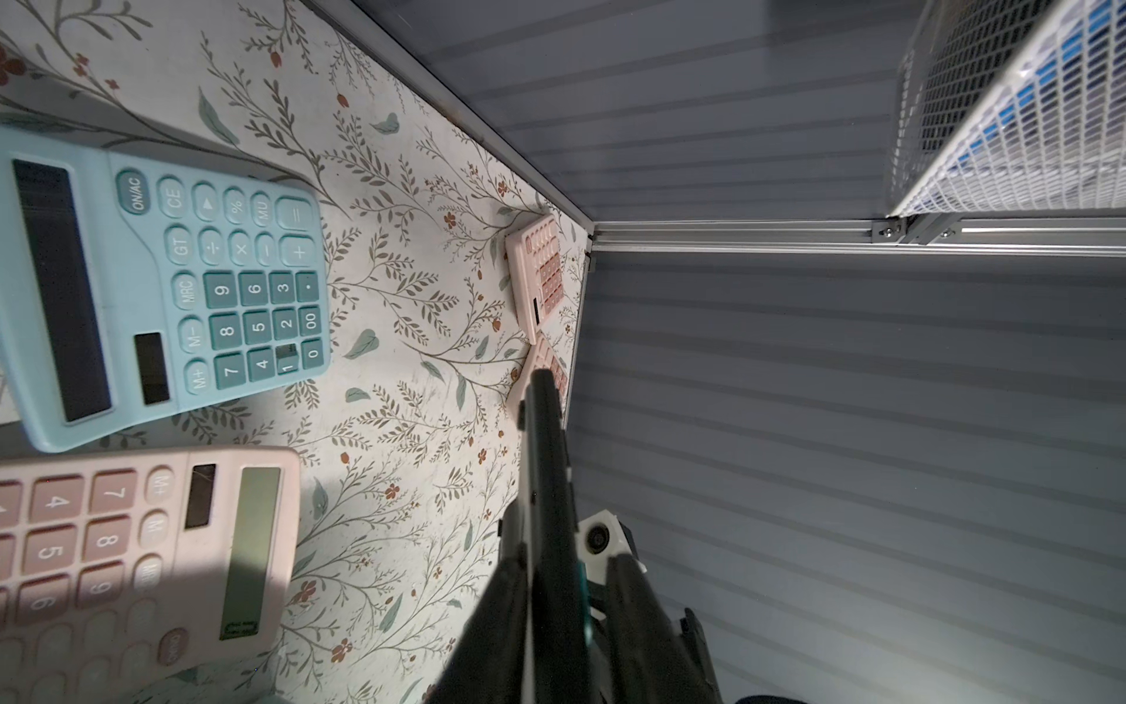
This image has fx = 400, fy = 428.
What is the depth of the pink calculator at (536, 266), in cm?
47.3
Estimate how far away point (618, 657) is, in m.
0.069
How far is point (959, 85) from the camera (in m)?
0.150
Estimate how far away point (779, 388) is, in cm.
59.4
